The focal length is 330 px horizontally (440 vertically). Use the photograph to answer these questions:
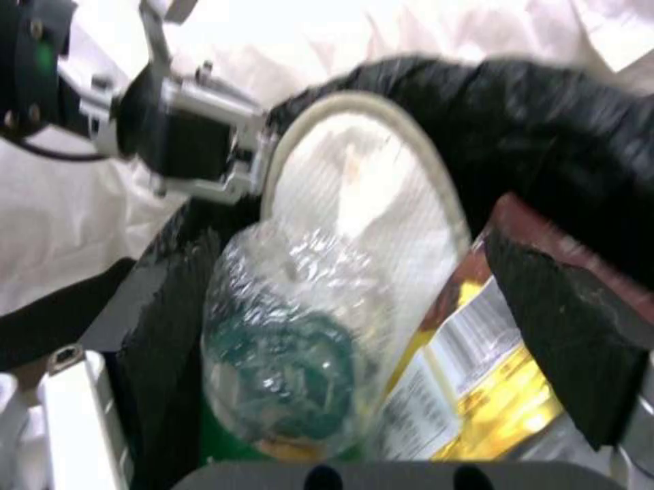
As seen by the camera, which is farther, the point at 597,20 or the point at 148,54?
the point at 597,20

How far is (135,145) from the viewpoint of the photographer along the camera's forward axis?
0.528 ft

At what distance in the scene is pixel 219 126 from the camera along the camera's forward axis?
0.16 m

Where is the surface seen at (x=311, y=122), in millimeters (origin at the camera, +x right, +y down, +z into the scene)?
(-8, -48, 175)

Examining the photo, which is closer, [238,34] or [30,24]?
[30,24]

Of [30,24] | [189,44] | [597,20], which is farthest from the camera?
[597,20]

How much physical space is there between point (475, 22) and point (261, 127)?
0.40m

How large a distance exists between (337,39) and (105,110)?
31.0cm

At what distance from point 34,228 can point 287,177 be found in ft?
1.24

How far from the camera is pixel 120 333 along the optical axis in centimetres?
7.5

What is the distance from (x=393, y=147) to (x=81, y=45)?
14.8 cm

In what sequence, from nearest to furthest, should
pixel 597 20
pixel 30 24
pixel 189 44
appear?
pixel 30 24 → pixel 189 44 → pixel 597 20

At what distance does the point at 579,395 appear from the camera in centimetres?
8.3

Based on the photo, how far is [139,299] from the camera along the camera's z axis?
84 mm

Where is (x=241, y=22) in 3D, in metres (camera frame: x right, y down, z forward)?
(-0.096, -0.186, 0.370)

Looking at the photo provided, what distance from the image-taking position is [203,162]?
16.3 centimetres

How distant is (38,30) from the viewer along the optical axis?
0.473ft

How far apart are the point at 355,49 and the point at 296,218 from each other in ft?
0.95

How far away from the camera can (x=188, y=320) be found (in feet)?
0.33

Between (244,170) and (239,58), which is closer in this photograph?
(244,170)

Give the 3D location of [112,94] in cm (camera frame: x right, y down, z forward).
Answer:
(-9.7, -5.1, 14.9)

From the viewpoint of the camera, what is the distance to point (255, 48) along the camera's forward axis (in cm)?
37.8

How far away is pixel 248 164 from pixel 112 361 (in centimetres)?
11.7
